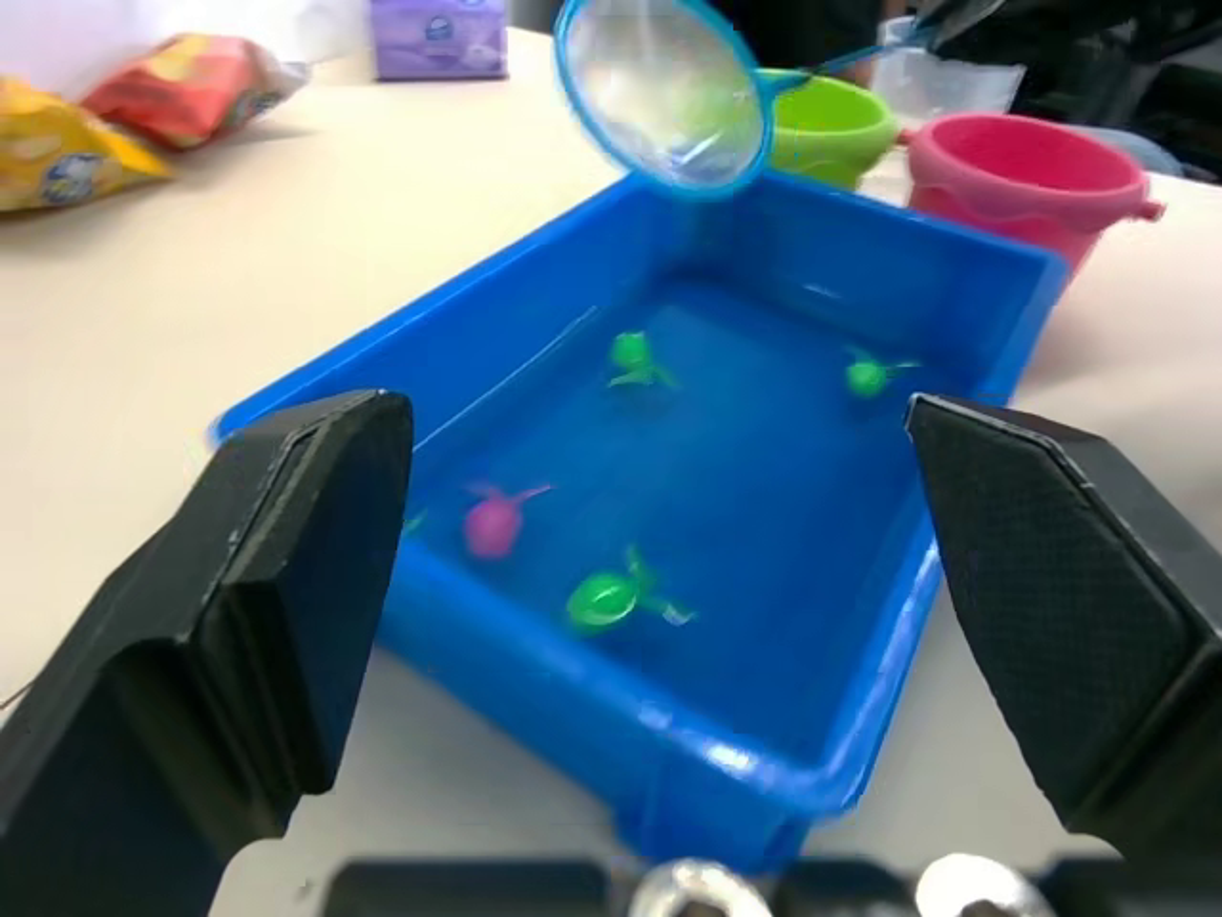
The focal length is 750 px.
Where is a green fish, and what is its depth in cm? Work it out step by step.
Position in the image: (631, 352)
Opposite edges: (643, 382), (644, 332)
Apparent size = sqrt((644 - 643)^2 + (382 - 332)^2) = 50 px
Actual size ≈ 2.3 cm
Distance from the camera = focal length * actual size / apparent size = 750 * 2.3 / 50 = 34.5 cm
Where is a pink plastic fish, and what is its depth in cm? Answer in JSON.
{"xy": [493, 520], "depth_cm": 25.2}
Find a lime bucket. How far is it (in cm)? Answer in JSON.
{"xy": [833, 142], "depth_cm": 37.5}
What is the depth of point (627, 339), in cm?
33.6
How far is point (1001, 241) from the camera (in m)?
0.319
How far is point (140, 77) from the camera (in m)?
0.486
